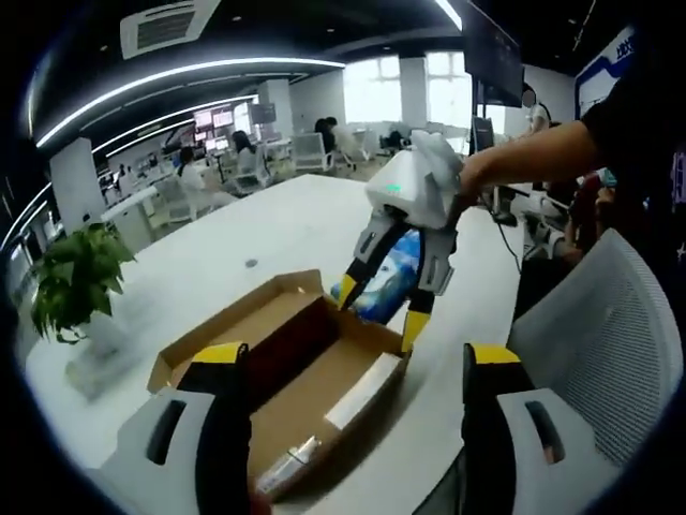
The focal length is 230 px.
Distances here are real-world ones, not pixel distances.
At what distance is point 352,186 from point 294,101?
645.4cm

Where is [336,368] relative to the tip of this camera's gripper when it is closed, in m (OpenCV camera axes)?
(-0.023, 0.132, 0.190)

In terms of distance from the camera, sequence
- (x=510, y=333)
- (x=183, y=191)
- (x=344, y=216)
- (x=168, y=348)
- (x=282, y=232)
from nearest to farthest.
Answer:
(x=168, y=348) < (x=510, y=333) < (x=282, y=232) < (x=344, y=216) < (x=183, y=191)

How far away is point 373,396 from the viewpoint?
0.722ft

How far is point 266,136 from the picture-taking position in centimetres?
355.3

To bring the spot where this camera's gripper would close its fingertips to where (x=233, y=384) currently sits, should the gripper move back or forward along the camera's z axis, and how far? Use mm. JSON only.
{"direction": "back", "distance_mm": 58}

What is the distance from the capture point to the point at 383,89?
440.7cm

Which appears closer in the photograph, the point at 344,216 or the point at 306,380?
the point at 306,380

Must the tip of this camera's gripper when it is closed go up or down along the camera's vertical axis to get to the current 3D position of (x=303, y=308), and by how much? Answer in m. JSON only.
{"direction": "down", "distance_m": 0.033}

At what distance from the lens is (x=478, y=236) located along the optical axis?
0.612 m

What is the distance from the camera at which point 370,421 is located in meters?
0.242

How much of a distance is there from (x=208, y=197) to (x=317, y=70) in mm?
5248

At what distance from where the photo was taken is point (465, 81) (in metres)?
3.390

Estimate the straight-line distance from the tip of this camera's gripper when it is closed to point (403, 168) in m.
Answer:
0.129

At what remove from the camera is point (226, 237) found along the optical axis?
69.8 cm

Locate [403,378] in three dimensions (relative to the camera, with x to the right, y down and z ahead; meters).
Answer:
(0.075, 0.191, 0.295)

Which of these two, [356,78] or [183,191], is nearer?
[183,191]

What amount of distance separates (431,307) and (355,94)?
19.779 feet

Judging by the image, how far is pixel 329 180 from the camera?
3.771 feet

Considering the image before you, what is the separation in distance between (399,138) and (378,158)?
63.5 centimetres

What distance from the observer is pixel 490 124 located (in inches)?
34.54

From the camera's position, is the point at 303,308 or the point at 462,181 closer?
the point at 462,181

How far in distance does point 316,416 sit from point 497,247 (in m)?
0.605

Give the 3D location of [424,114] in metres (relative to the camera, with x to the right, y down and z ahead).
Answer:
(1.594, -2.996, 4.221)

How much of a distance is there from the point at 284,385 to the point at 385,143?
4887 millimetres

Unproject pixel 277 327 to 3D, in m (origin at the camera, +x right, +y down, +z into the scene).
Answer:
(-0.102, 0.104, 0.280)

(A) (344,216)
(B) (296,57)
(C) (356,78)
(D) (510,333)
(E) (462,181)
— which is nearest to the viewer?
(E) (462,181)
